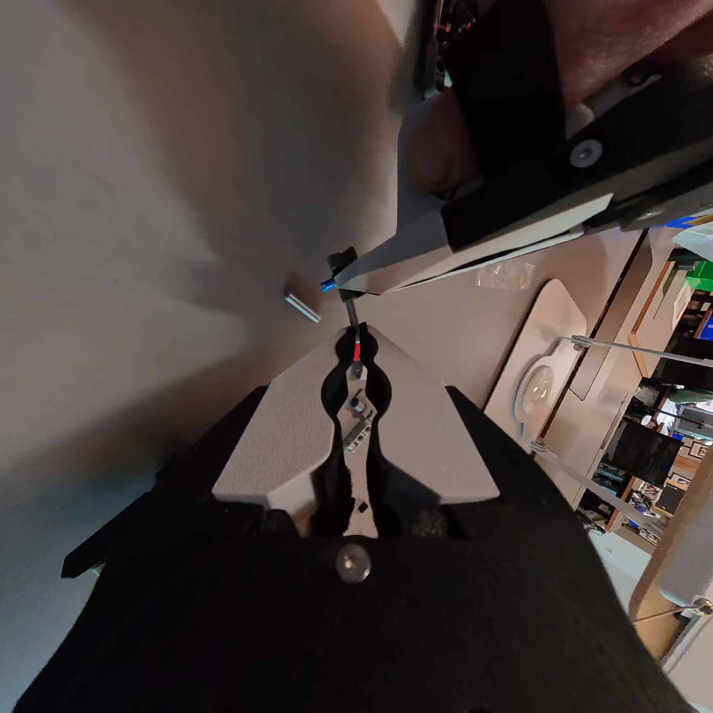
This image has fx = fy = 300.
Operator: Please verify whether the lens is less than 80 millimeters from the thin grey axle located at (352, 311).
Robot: Nope
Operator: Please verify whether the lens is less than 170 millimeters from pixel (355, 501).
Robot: Nope
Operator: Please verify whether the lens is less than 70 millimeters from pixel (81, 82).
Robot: Nope
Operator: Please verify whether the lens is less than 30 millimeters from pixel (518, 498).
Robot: Nope
